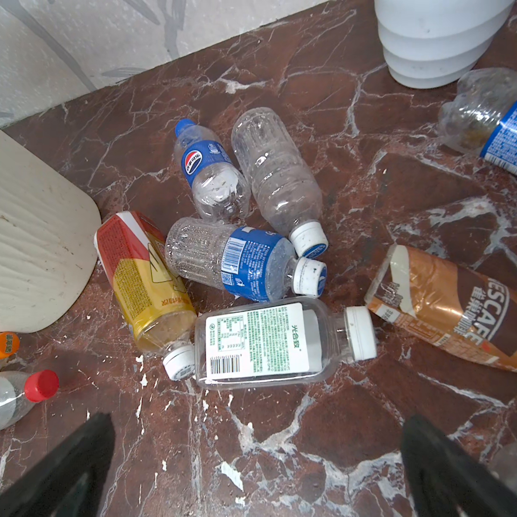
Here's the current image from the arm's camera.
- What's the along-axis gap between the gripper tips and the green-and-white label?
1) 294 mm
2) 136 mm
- 2) 136 mm
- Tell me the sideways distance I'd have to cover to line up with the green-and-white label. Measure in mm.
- Right by 6 mm
